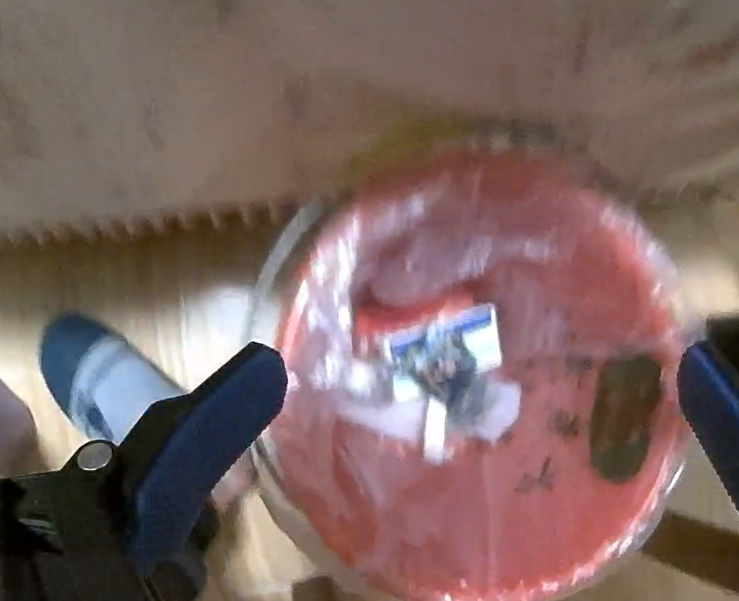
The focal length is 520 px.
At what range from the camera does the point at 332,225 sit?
11.91 inches

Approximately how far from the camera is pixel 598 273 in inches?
14.64

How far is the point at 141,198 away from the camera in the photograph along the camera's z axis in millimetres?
301

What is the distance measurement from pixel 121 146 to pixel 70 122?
0.119ft

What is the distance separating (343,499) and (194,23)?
0.931 ft

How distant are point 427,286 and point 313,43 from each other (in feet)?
0.887

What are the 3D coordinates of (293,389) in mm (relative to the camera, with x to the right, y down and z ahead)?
(-44, 51, 290)

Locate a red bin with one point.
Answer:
[474,419]

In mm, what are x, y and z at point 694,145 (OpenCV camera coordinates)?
(221, -101, 291)

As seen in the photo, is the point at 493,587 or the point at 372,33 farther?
the point at 493,587

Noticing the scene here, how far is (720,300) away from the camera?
0.686 metres

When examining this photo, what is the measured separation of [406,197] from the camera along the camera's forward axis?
12.10 inches

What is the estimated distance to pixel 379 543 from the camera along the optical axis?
325mm

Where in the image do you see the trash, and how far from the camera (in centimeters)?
(444,368), 49.3 centimeters

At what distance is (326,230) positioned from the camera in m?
0.304

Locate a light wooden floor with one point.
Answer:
(12, 267)

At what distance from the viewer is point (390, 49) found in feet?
0.539

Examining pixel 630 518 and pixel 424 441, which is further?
pixel 424 441

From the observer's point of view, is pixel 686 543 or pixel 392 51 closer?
pixel 392 51

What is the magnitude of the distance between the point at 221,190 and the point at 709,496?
32.28 inches

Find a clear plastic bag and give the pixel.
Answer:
(650, 242)
